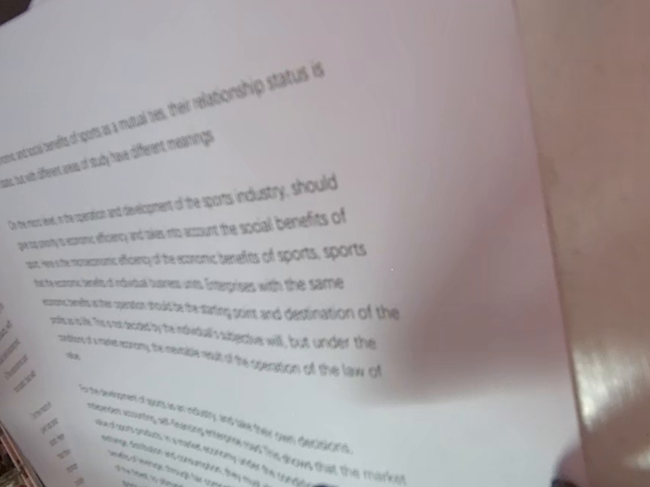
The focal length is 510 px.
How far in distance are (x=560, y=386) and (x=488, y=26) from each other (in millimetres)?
58

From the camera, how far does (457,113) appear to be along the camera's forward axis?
7.8 centimetres

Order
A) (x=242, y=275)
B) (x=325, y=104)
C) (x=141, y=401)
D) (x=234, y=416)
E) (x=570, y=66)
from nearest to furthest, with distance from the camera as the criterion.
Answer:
(x=570, y=66)
(x=325, y=104)
(x=242, y=275)
(x=234, y=416)
(x=141, y=401)

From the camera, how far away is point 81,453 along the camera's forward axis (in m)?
0.24

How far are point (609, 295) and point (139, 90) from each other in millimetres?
107

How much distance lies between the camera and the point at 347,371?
0.12 m

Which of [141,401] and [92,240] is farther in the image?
[141,401]

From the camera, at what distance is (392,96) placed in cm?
8.4

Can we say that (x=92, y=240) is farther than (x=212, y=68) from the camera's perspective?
Yes

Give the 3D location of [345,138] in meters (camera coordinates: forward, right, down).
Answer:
(0.094, 0.004, -0.018)

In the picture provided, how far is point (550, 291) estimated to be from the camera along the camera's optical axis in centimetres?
7.9

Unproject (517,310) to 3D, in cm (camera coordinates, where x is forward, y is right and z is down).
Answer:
(8.5, 3.3, 1.1)

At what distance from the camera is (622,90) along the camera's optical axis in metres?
0.06

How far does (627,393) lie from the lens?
0.252 feet

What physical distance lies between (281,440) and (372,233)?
0.07 meters

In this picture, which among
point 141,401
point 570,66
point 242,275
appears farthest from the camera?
point 141,401

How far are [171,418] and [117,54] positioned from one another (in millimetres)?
104

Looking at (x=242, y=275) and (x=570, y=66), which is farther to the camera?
(x=242, y=275)

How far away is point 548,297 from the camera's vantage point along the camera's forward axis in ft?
0.26

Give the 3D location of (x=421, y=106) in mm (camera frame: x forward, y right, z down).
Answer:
(82, 16, -21)

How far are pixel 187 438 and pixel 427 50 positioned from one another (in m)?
0.14

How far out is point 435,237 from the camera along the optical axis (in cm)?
9.0

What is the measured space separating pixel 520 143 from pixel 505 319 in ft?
0.10
